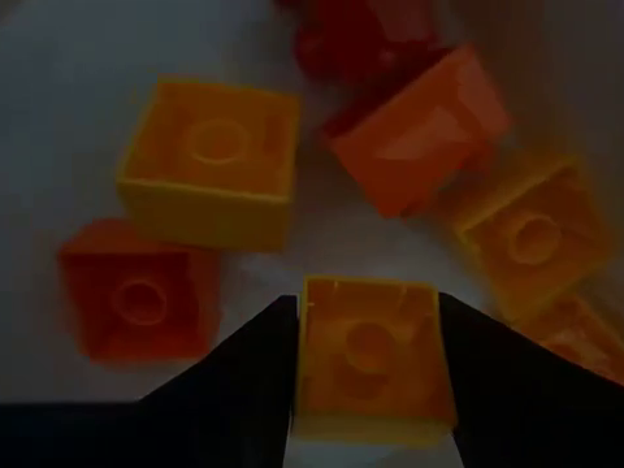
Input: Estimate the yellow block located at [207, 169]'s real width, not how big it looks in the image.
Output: I'd estimate 1.3 in.
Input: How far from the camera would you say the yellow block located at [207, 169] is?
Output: 3.3 in or so.
